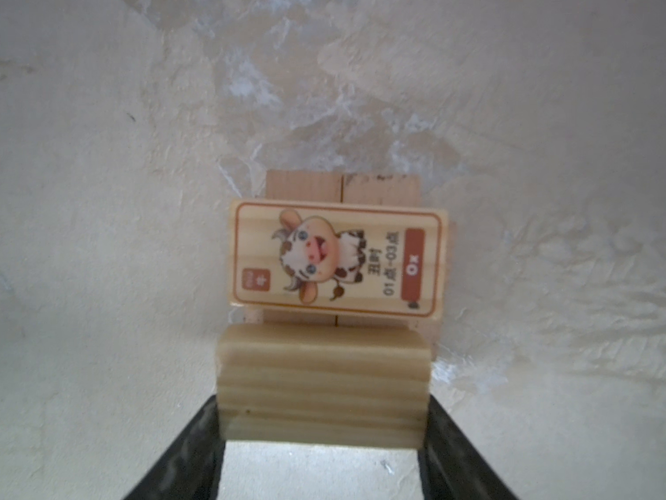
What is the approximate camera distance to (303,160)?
123 millimetres

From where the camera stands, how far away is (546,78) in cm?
11.9

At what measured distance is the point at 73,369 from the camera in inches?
5.21

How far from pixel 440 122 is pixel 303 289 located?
0.283 feet

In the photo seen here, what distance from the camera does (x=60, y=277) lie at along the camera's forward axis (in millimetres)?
129

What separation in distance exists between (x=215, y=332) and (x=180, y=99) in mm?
94

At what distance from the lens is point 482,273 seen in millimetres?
126

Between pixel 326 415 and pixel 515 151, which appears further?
pixel 515 151

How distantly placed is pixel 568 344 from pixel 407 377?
0.296ft

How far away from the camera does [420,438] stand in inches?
3.33

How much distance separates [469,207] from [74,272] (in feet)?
0.567

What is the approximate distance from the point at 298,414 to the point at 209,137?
10.4cm

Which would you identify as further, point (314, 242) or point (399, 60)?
point (399, 60)

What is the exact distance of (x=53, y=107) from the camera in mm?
123

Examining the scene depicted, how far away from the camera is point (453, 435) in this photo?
0.077 meters

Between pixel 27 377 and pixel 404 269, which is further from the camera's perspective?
pixel 27 377

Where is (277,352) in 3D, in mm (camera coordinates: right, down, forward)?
(-15, 26, 80)

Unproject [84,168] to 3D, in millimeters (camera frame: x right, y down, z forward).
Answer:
(-108, -33, 125)

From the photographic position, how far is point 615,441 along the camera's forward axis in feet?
0.430

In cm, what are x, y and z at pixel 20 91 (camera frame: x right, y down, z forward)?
(-13.6, -6.4, 12.2)

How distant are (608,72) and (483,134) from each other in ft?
0.166
